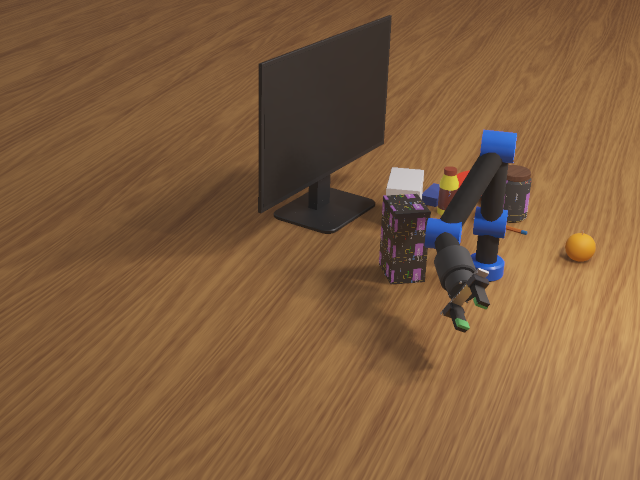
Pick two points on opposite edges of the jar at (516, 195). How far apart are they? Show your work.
Physical span: about 13.0 cm
Edges: (514, 222), (520, 166)
Span in pixels = sqrt((520 - 514)^2 + (222 - 166)^2) = 56 px
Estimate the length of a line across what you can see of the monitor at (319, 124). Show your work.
Physical span: about 42.9 cm
Edges: (313, 230), (325, 39)
Span in pixels = sqrt((325 - 313)^2 + (230 - 39)^2) = 191 px
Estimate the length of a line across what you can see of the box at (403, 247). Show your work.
Physical span: about 18.3 cm
Edges: (402, 283), (407, 194)
Span in pixels = sqrt((407 - 402)^2 + (283 - 194)^2) = 89 px
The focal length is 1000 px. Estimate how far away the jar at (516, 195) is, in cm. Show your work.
Depth = focal length * physical span / span in pixels = 1000 * 13.0 / 56 = 232.1 cm
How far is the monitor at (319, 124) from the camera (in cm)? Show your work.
Depth = focal length * physical span / span in pixels = 1000 * 42.9 / 191 = 224.6 cm
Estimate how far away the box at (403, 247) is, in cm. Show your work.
Depth = focal length * physical span / span in pixels = 1000 * 18.3 / 89 = 205.6 cm
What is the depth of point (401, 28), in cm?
398.4
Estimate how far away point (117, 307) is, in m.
1.94
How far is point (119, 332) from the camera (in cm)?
186.0
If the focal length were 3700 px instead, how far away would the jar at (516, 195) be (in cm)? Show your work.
Depth = focal length * physical span / span in pixels = 3700 * 13.0 / 56 = 858.9 cm
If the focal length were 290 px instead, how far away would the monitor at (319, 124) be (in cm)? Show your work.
Depth = focal length * physical span / span in pixels = 290 * 42.9 / 191 = 65.1 cm
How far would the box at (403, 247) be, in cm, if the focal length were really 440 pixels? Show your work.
Depth = focal length * physical span / span in pixels = 440 * 18.3 / 89 = 90.5 cm
